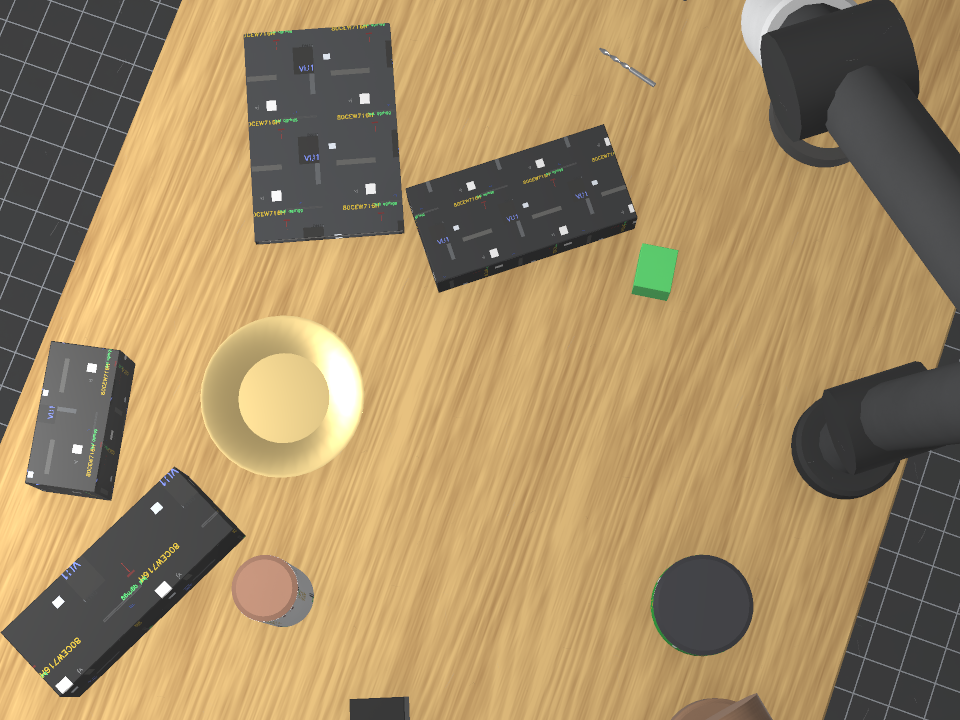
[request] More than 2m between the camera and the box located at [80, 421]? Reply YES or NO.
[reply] NO
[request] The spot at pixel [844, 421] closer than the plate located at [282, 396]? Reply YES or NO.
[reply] YES
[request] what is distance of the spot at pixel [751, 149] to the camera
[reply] The camera is separated from the spot at pixel [751, 149] by 1.65m.
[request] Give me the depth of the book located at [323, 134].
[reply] Relative to the camera, the book located at [323, 134] sits at a depth of 1.65m.
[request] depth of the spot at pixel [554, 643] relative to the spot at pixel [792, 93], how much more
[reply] The front-to-back separation from the spot at pixel [792, 93] back to the spot at pixel [554, 643] is 0.48m.
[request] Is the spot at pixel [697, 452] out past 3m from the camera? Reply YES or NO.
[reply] NO
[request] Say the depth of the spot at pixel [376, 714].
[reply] The depth at the spot at pixel [376, 714] is 1.49m.
